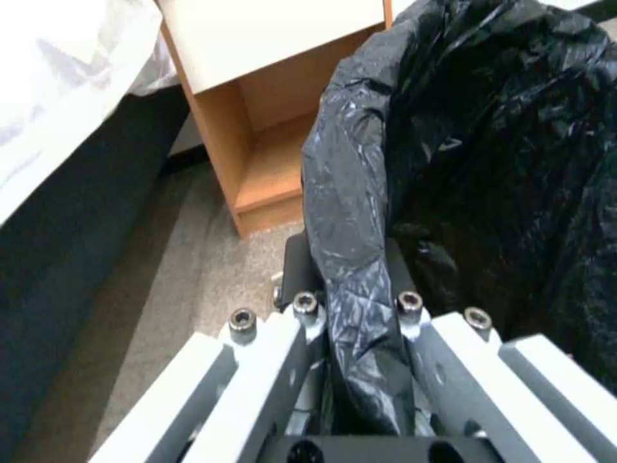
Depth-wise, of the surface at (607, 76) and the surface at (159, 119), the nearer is the surface at (607, 76).
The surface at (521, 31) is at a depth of 6.2 inches.
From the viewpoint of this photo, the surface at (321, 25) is 21.1 inches away.
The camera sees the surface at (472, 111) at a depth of 7.1 inches.
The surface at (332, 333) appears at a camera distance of 3.4 inches.
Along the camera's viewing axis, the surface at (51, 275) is 15.6 inches out.
